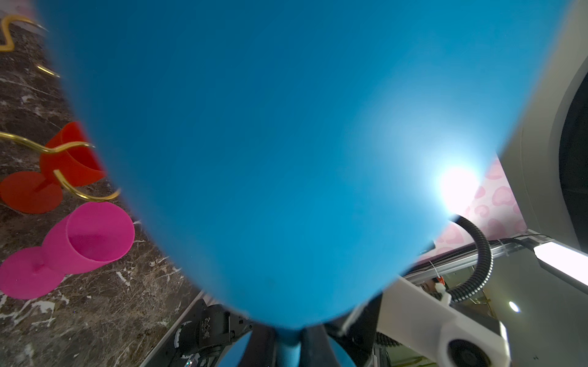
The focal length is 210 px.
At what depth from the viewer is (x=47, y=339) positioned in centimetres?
31.2

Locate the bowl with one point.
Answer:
(270,158)

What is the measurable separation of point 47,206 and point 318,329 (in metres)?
0.533

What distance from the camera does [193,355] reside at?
1.457 feet

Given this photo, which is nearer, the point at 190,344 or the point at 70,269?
the point at 70,269

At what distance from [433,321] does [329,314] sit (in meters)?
0.133

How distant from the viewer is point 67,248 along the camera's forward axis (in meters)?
0.249

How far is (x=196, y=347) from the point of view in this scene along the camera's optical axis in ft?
1.403

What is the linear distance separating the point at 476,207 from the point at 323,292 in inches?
33.23

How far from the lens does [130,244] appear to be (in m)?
0.315

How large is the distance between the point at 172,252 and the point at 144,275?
0.543m

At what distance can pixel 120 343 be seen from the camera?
1.280ft

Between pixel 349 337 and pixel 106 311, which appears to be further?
pixel 106 311

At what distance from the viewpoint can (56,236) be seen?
257 millimetres

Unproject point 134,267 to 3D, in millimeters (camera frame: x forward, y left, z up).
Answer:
(466, 343, -179)

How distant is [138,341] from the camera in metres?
0.418

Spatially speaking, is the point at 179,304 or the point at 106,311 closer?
the point at 106,311

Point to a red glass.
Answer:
(69, 158)

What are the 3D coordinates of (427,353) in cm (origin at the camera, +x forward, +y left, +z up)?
(14.9, -10.3, -11.5)

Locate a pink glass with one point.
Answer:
[88, 234]
